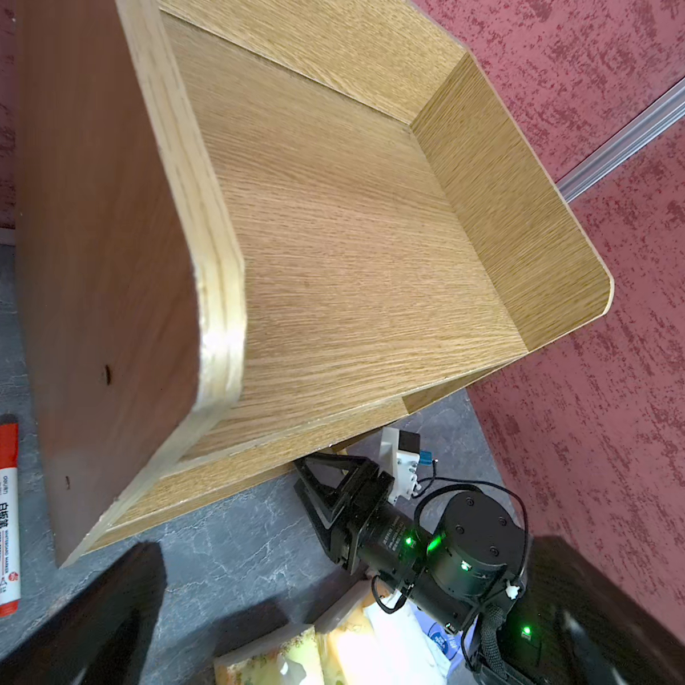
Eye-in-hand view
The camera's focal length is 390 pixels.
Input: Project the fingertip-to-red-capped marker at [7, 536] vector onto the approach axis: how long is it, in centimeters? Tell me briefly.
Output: 15 cm ahead.
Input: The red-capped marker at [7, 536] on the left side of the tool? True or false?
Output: true
